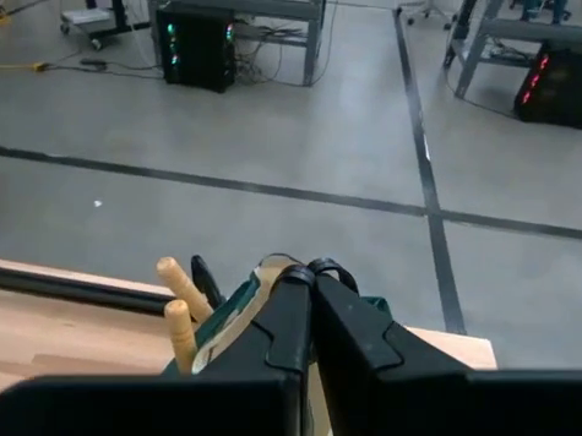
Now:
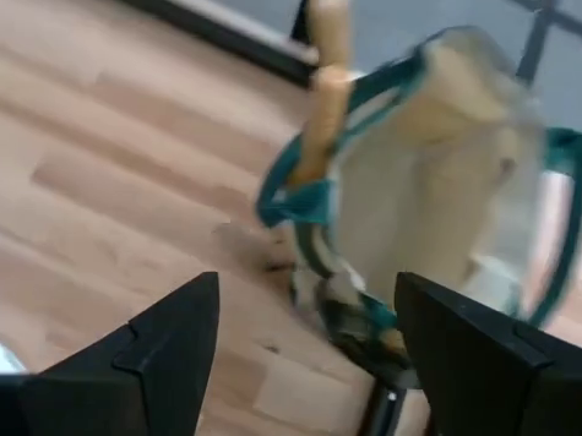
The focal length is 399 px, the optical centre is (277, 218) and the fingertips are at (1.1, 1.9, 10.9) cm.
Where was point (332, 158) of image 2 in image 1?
[190, 363]
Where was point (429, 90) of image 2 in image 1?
[259, 294]
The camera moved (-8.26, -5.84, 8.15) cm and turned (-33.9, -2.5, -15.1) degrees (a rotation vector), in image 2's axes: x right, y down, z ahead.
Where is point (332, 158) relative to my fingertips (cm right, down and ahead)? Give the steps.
In image 1: (190, 363)
Lens distortion: small
Without the rotation = (190, 363) rotated by (33.9, 2.5, 15.1) degrees = (207, 97)
Disparity in x = 207 − 332 = -125 px
Pixels from centre = 207 − 277 = -70 px
Depth = (focal length × move right − pixels from centre × move ahead) / disparity = (399 × (-8.26) − (-70) × 8.15) / (-125) = (-3295.74 − (-570.5)) / (-125) = -2725.24 / (-125) = 21.8 cm
Right of the camera = (x − centre x) × depth / focal length = (332 − 277) × 21.8 / 399 = 3.0 cm
Down from the camera = (y − centre y) × depth / focal length = (158 − 218) × 21.8 / 399 = -3.3 cm
Offset = (right, down, depth) − fingertips = (3.0, -3.3, 21.8) − (1.1, 1.9, 10.9) = (1.9, -5.2, 10.9) cm
Between the fingers? no
